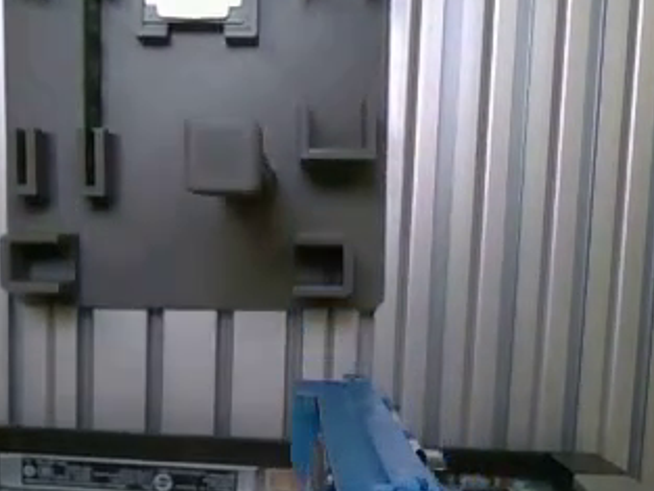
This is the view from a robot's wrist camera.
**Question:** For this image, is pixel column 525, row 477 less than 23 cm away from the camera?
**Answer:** no

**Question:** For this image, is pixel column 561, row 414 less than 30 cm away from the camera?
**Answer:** no

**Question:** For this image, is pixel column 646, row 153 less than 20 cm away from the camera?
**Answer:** no

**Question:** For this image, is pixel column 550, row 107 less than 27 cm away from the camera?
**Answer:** no

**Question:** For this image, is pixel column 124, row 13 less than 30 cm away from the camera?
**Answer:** no

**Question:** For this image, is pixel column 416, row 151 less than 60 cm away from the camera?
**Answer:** yes

